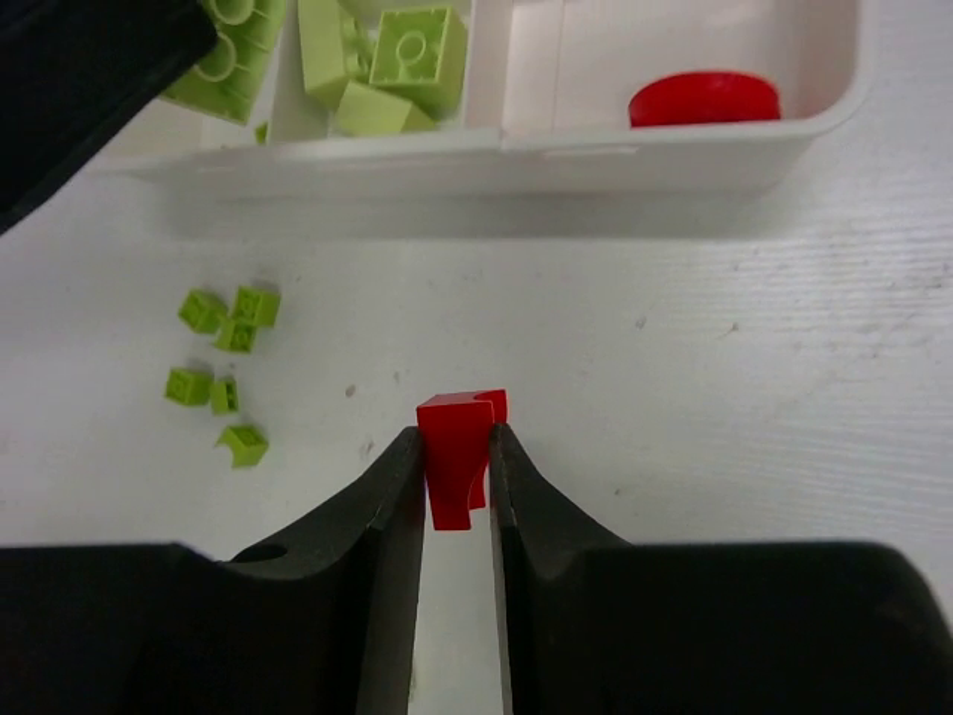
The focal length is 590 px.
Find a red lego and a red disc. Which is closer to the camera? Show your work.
Red lego: pixel (454, 455), depth ≈ 14.4 cm
Red disc: pixel (703, 99), depth ≈ 18.5 cm
Comparison: 14.4 < 18.5
Answer: red lego
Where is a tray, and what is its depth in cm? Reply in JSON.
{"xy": [670, 149], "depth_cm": 16.6}
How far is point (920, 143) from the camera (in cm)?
18.9
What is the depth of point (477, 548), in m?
0.238
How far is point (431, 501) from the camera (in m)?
0.147
